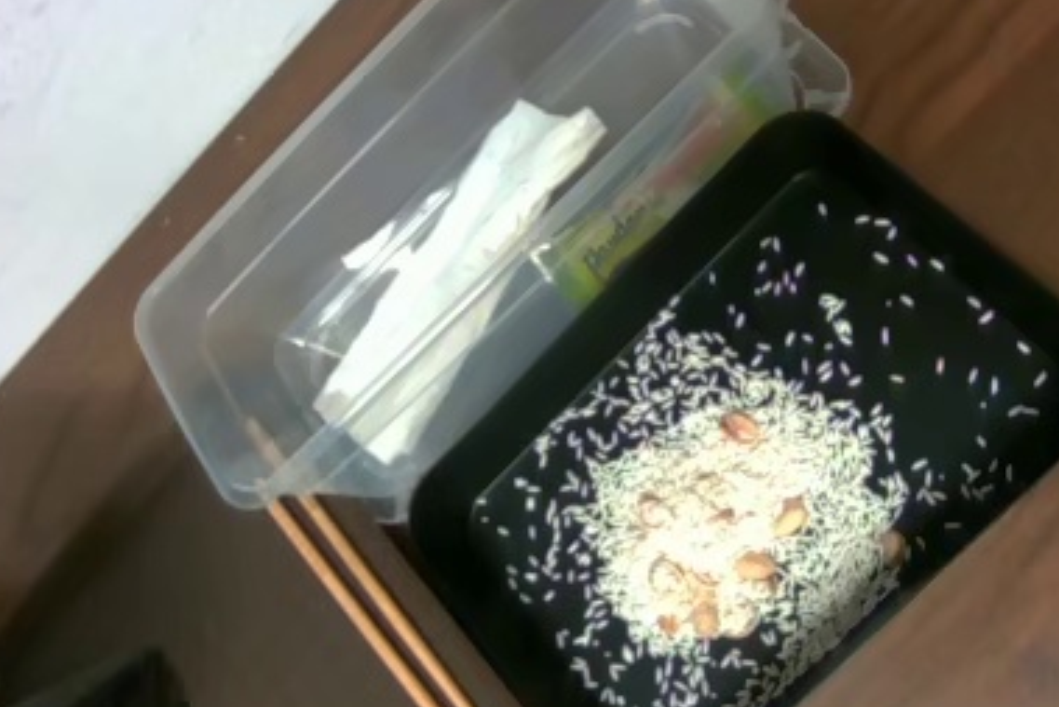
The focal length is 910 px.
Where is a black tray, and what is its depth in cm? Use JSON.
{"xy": [982, 328], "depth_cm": 38.7}
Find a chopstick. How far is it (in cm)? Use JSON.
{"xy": [311, 554], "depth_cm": 48.3}
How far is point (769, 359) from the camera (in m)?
0.417
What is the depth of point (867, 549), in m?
0.385
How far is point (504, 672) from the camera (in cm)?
42.1
